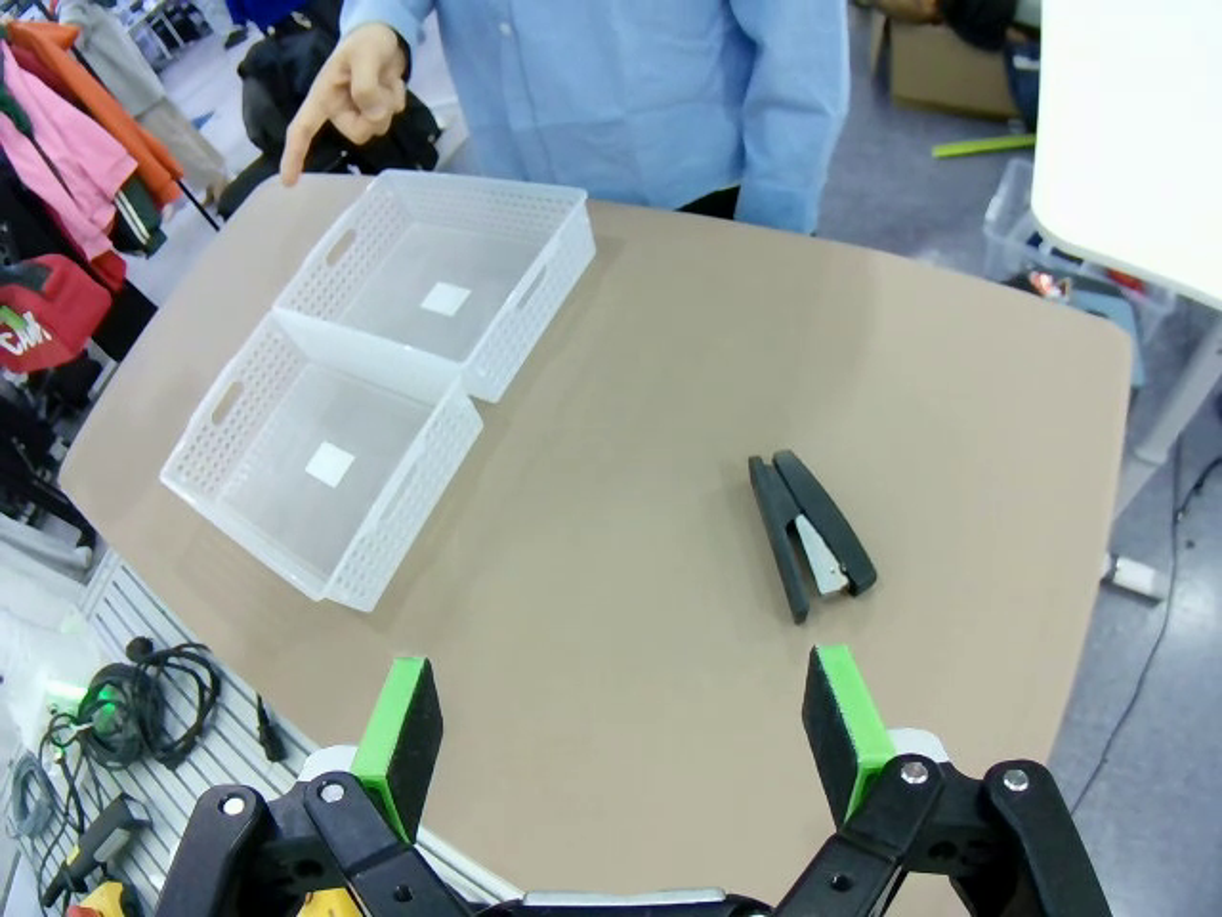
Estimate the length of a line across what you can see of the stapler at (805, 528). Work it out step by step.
Real span ~ 5.4 cm
Edges: (769, 541), (844, 516)
Apparent span = sqrt((844 - 769)**2 + (541 - 516)**2) = 79 px
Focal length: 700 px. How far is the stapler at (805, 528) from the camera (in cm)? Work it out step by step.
Depth = focal length * real span / apparent span = 700 * 5.4 / 79 = 47.8 cm
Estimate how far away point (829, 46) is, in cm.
51.8
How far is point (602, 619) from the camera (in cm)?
49.5
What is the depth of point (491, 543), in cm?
55.1
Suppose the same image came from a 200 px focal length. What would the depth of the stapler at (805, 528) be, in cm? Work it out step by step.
Depth = focal length * real span / apparent span = 200 * 5.4 / 79 = 13.7 cm
